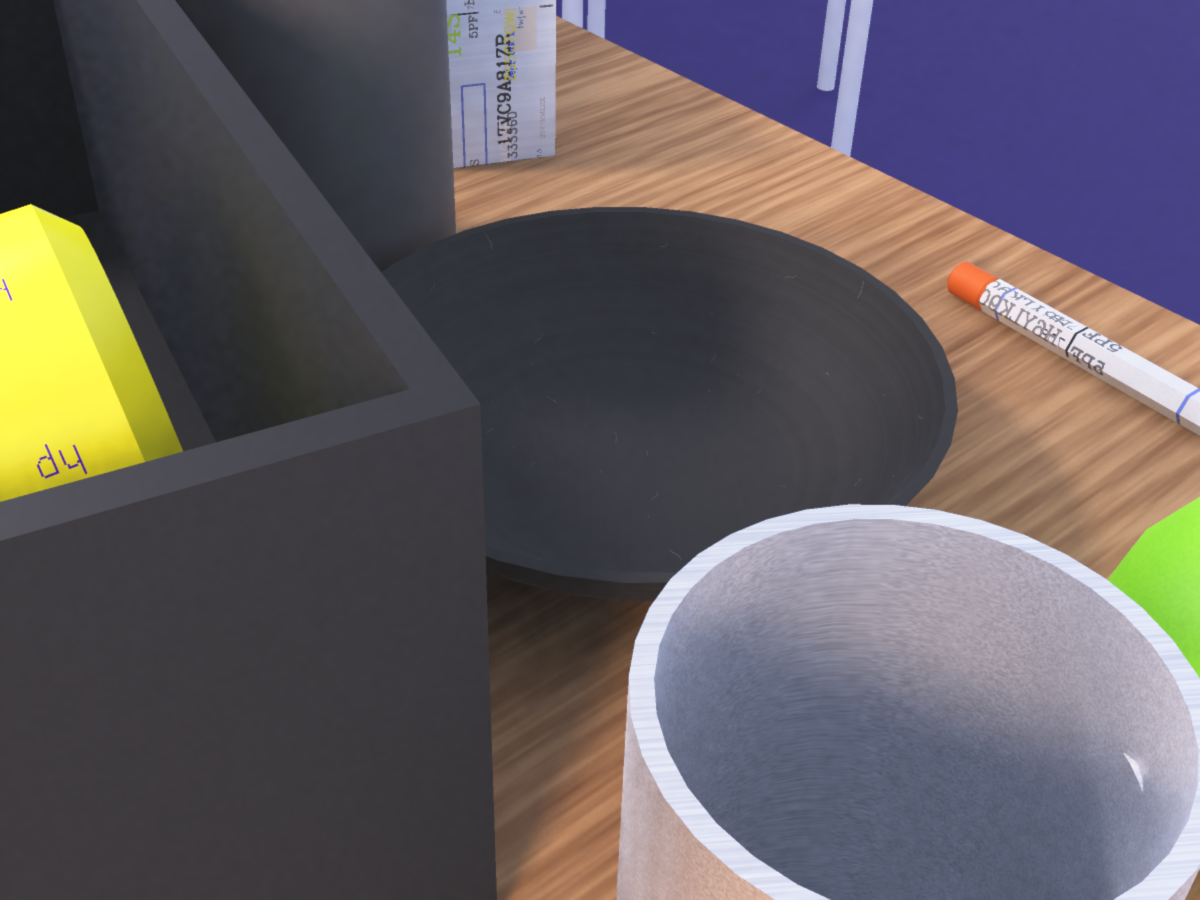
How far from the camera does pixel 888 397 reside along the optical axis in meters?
0.364

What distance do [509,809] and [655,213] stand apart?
7.36 inches

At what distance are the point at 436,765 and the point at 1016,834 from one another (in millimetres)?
91

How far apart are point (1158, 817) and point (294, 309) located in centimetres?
15.5

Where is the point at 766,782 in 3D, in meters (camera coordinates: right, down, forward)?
(0.026, 0.053, 0.226)

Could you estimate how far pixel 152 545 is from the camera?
0.179 metres

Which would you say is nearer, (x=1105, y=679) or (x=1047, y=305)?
(x=1105, y=679)

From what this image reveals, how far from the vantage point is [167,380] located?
1.282 feet

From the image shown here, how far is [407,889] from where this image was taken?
247 mm

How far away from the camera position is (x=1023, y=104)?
231.5cm

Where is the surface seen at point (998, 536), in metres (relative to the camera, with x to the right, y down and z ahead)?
(0.053, 0.012, 0.192)

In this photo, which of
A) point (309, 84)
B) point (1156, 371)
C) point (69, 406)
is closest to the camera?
point (69, 406)

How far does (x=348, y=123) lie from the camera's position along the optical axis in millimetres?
364

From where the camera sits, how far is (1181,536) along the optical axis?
0.883 ft

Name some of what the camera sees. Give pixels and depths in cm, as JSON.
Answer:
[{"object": "bowl", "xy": [672, 386], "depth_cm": 39.3}]

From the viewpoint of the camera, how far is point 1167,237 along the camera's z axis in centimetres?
199.0

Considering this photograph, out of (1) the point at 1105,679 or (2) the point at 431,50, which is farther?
(2) the point at 431,50

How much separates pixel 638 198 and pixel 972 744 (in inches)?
11.88
